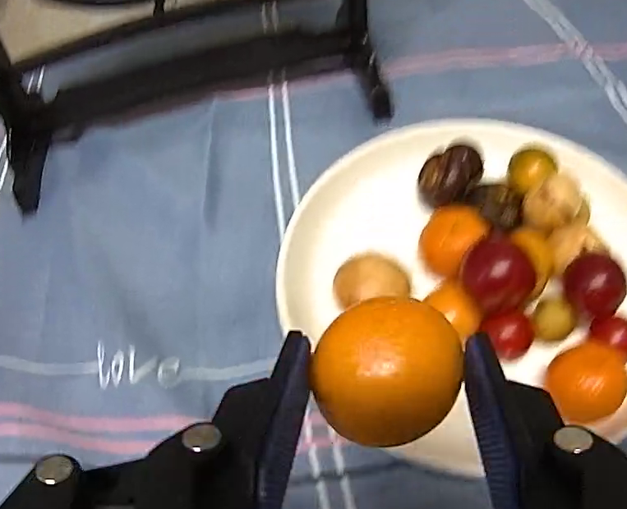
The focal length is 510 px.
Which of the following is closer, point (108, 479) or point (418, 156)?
point (108, 479)

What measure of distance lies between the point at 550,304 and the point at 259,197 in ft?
0.730

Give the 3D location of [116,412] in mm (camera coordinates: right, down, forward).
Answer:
(-124, 98, 286)

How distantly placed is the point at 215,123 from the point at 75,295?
197 millimetres

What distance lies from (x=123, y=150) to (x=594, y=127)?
41.6 cm

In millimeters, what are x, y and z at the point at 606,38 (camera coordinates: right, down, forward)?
(305, -226, 431)

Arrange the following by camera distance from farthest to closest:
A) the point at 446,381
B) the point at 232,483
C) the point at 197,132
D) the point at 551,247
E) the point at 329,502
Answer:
the point at 197,132, the point at 551,247, the point at 329,502, the point at 446,381, the point at 232,483

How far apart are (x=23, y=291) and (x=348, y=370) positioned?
1.119ft

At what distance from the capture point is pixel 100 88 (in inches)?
16.83

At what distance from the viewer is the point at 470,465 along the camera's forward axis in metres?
0.215

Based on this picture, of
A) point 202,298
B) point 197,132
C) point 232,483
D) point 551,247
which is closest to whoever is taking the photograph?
point 232,483

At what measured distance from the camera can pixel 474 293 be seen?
0.251 meters

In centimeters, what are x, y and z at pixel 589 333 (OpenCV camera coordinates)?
(15.5, 4.8, 25.4)

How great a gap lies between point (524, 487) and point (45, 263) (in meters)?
0.391

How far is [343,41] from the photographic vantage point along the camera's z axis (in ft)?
1.424

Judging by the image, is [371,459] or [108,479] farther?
[371,459]

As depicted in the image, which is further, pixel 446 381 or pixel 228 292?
pixel 228 292

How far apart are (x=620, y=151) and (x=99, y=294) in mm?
416

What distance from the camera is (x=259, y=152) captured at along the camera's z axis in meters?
0.412

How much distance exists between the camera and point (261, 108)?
448mm

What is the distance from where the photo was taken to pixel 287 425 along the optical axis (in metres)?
0.096

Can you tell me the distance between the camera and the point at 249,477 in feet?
0.253

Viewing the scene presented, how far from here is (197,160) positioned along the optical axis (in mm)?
412
